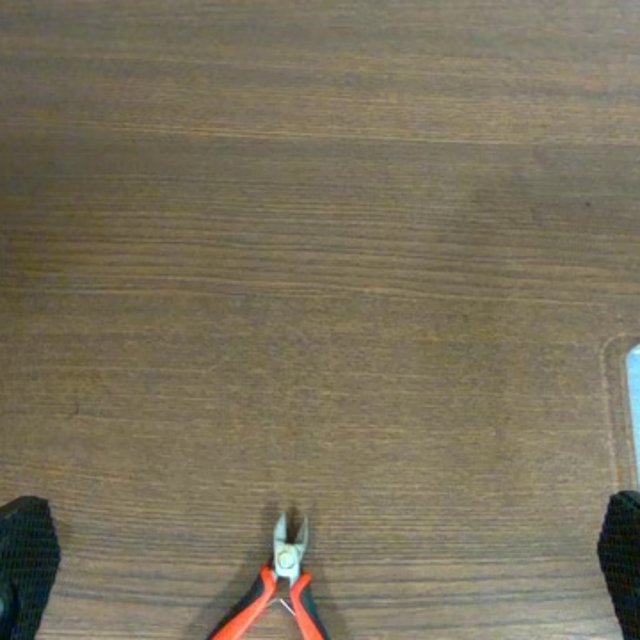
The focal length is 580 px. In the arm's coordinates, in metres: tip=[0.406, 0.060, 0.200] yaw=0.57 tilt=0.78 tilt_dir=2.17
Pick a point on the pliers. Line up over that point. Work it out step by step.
Pliers: at (285, 566)
Going straight down, the gripper lands at: (340, 518)
Offset right in the picture: about -0.026 m
Offset up in the picture: about -0.022 m
Picture right, in the arm's axes = (cos(yaw), sin(yaw)) = (cos(0.57), sin(0.57)) = (0.842, 0.540)
Picture up, in the arm's axes = (-sin(yaw), cos(yaw)) = (-0.540, 0.842)
Move = offset right * picture right + offset up * picture up = -0.026 * (0.842, 0.540) + (-0.022) * (-0.540, 0.842) = (-0.010, -0.033) m
Target = tip + move = (0.406, 0.060) + (-0.010, -0.033) = (0.396, 0.027) m
Length of the move = sqrt((-0.010)^2 + (-0.033)^2) = 0.034 m
Already lined up (within 0.02 m)? 0.034 >= 0.02, so no
